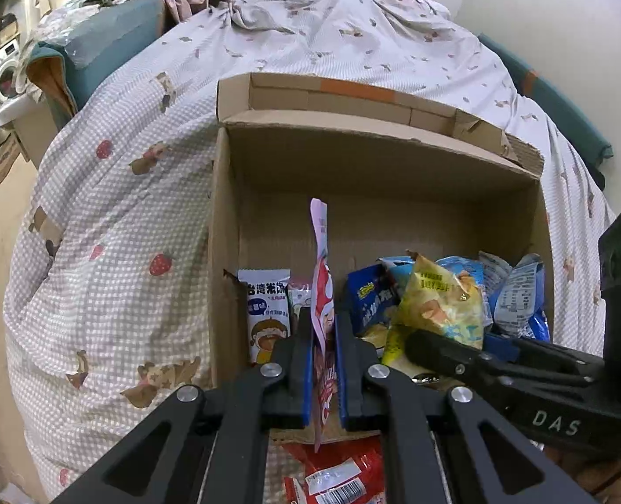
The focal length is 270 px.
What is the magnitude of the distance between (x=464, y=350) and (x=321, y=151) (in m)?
0.15

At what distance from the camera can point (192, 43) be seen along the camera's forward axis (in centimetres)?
38.6

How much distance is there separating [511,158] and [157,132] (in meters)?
0.42

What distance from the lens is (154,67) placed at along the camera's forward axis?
0.31m

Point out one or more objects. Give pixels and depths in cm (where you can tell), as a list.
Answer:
- flat pink-and-red pouch [321,275]
- open brown cardboard box [365,174]: 21.0 cm

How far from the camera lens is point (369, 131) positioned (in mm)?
155

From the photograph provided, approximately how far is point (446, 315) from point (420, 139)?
0.374 feet

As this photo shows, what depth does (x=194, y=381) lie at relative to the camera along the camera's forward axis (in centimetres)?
18.2

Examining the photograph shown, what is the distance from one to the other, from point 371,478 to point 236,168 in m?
0.23

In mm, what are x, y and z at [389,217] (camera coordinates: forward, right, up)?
(257, 77, 34)

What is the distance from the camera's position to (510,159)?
0.22 m

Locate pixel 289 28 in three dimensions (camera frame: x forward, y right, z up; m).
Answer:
(0.548, -0.066, 0.607)

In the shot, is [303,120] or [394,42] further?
[394,42]

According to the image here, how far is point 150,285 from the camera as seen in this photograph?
22.1cm

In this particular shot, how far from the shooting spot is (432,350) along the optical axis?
12.2 centimetres

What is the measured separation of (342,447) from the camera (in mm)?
145

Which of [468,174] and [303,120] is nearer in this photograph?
[303,120]

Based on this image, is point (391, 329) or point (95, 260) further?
point (95, 260)
